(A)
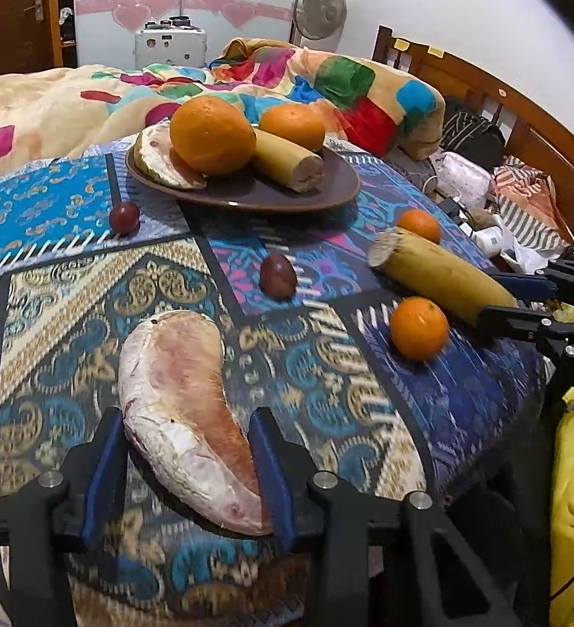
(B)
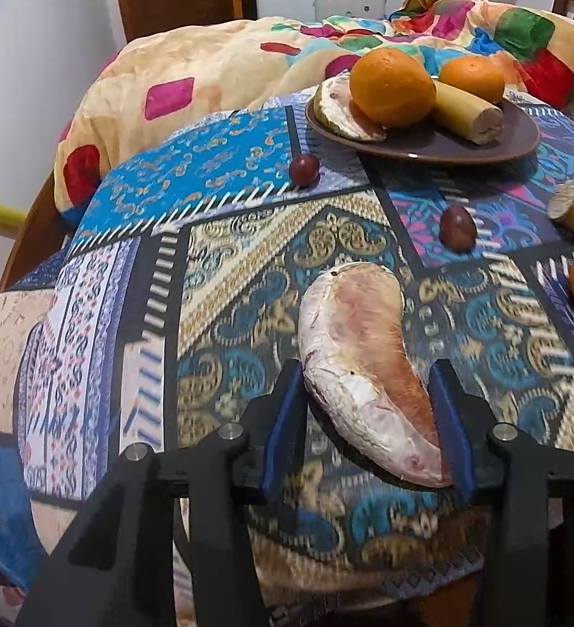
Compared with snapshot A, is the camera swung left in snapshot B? yes
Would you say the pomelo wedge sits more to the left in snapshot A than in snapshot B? yes
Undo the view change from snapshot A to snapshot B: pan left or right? right
